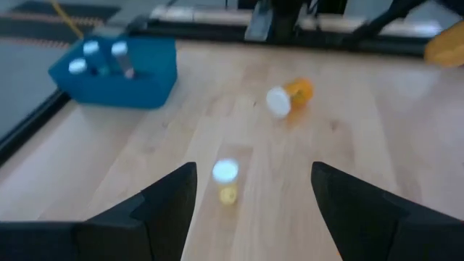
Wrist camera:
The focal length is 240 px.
**I want a half-size crop that excludes the small bottle at (119,50). Which half do I discard, right or left?**
left

**If a robot asked for the rightmost of the pale orange medicine bottle at (288,96) and the small bottle at (119,50) picked the pale orange medicine bottle at (288,96), did it make a mistake?**
no

**Gripper's leading side when heading for the pale orange medicine bottle at (288,96), camera view: left or right?**
right

